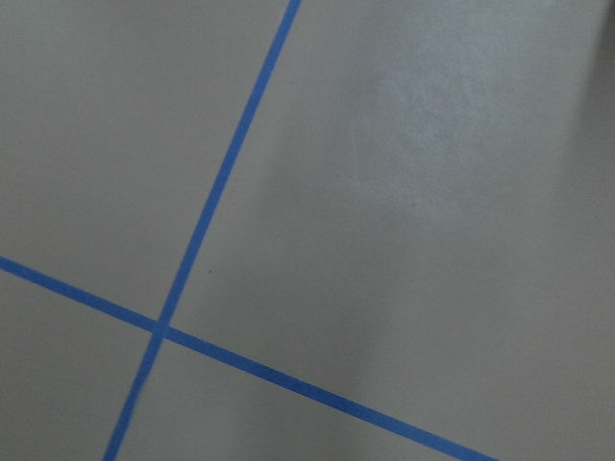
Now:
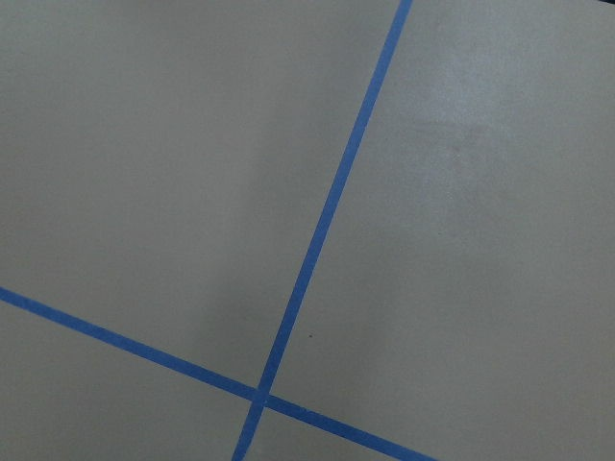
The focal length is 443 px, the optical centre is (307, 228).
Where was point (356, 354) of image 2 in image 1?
[253, 289]
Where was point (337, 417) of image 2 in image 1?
[233, 348]
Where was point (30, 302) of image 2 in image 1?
out of view
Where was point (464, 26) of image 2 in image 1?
out of view
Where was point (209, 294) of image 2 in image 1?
[115, 231]
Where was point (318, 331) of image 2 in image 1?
[218, 267]
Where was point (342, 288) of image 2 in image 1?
[243, 227]
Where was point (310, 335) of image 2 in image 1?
[211, 271]
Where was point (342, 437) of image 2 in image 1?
[236, 366]
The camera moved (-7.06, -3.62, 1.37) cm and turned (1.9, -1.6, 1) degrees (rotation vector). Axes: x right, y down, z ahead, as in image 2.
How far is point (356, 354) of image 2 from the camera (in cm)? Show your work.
Match in image 1: (253, 289)
Lens distortion: small
Without the rotation = (253, 289) rotated by (-1.9, 1.6, -1) degrees = (266, 305)
Disparity in x = 266 - 356 = -90 px
Pixels from centre = 266 - 307 = -41 px
Depth = (focal length * move right - pixels from centre * move ahead) / disparity = (443 * (-7.06) - (-41) * 1.37) / (-90) = (-3127.58 - (-56.17)) / (-90) = -3071.41 / (-90) = 34.1 cm
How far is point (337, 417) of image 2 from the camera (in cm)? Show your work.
Match in image 1: (233, 348)
Lens distortion: small
Without the rotation = (233, 348) rotated by (-1.9, 1.6, -1) degrees = (247, 365)
Disparity in x = 247 - 337 = -90 px
Pixels from centre = 247 - 307 = -60 px
Depth = (focal length * move right - pixels from centre * move ahead) / disparity = (443 * (-7.06) - (-60) * 1.37) / (-90) = (-3127.58 - (-82.2)) / (-90) = -3045.38 / (-90) = 33.8 cm
